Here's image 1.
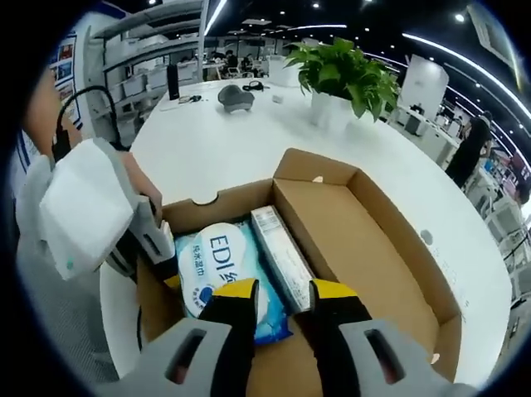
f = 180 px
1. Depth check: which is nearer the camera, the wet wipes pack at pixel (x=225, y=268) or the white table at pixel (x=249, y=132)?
the wet wipes pack
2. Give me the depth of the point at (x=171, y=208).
14.8 centimeters
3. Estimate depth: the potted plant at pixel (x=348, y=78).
36.5 centimeters
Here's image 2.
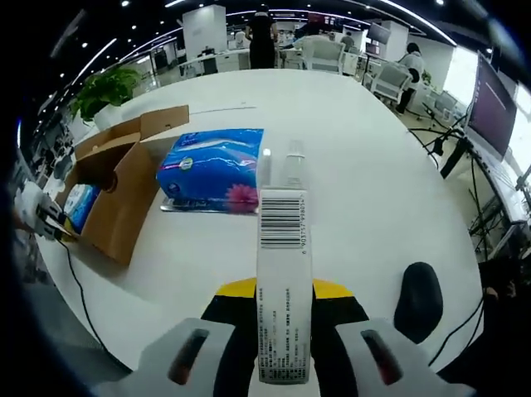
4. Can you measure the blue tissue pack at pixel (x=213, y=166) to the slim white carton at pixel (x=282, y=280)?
14.6 centimeters
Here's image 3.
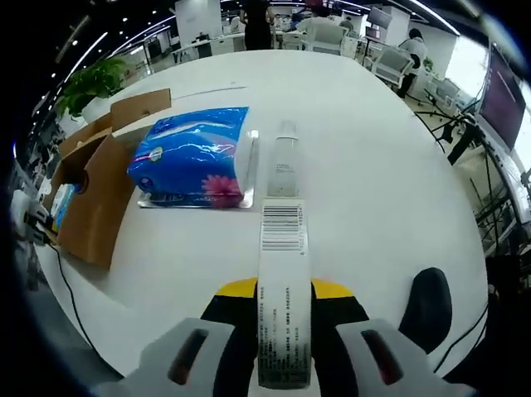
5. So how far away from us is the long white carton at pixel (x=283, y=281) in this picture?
7.7 centimeters
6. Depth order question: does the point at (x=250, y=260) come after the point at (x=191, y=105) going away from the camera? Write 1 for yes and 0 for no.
0
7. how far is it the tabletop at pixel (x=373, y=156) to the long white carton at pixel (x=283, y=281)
21.8 centimeters
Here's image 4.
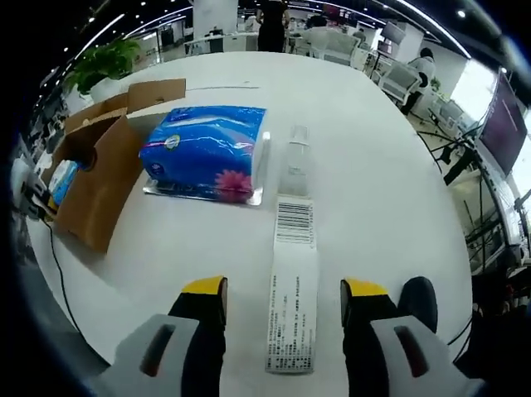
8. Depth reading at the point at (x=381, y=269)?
15.7 centimeters
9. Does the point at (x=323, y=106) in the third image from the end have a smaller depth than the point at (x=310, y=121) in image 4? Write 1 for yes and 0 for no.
0
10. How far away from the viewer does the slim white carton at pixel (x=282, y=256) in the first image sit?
15.4 centimeters
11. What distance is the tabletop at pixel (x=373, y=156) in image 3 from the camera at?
21.7 centimeters
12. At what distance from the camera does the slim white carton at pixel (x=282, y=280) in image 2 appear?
7.5 centimeters
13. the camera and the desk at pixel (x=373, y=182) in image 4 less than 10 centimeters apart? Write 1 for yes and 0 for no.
0
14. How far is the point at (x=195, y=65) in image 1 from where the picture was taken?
140.6 centimeters
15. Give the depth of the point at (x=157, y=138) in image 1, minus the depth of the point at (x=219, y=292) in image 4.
31.7 centimeters
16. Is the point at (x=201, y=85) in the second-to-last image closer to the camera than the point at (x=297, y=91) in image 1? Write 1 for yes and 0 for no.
1
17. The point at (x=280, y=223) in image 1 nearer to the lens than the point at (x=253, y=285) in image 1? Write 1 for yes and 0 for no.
0
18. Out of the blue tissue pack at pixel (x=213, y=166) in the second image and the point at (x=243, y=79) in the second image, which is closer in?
the blue tissue pack at pixel (x=213, y=166) in the second image
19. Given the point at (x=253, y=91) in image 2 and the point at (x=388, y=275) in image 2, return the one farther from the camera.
the point at (x=253, y=91) in image 2
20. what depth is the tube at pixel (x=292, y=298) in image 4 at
8.4 centimeters
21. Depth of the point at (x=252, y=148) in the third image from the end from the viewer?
19.6 centimeters
